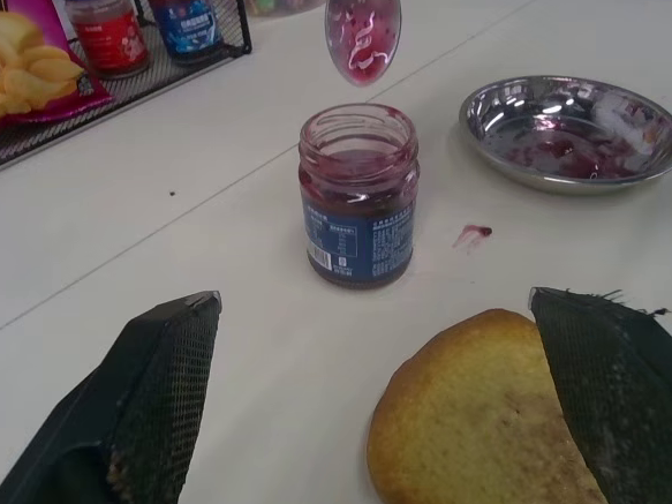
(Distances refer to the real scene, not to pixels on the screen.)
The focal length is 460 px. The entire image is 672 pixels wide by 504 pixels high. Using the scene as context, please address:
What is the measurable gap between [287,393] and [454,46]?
1.343 feet

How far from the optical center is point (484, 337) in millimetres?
194

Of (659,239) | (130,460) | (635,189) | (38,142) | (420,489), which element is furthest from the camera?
(38,142)

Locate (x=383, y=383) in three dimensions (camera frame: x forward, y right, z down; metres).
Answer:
(0.202, 0.021, 0.059)

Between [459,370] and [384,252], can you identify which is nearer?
[459,370]

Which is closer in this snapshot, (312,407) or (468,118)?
(312,407)

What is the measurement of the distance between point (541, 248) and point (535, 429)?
12.2 cm

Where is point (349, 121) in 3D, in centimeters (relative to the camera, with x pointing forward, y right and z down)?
(21.6, 0.6, -6.0)

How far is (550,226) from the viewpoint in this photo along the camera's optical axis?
27.0cm

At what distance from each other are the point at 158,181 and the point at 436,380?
0.785ft

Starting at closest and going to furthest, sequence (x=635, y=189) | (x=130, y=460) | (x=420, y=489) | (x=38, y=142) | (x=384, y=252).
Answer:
1. (x=130, y=460)
2. (x=420, y=489)
3. (x=384, y=252)
4. (x=635, y=189)
5. (x=38, y=142)

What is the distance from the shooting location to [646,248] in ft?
0.832

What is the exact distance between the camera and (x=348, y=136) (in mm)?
211

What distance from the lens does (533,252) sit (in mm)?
256

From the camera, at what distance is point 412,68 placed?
17.22 inches

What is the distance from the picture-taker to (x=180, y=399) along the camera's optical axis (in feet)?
0.249

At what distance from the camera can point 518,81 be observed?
0.347 metres

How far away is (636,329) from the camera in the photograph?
0.230 ft

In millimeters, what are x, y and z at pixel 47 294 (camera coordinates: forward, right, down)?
(251, -159, 24)

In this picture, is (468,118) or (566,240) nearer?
(566,240)

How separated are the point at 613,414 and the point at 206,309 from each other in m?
0.074

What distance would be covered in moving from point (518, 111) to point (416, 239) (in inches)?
6.13

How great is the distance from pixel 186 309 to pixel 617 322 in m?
0.072
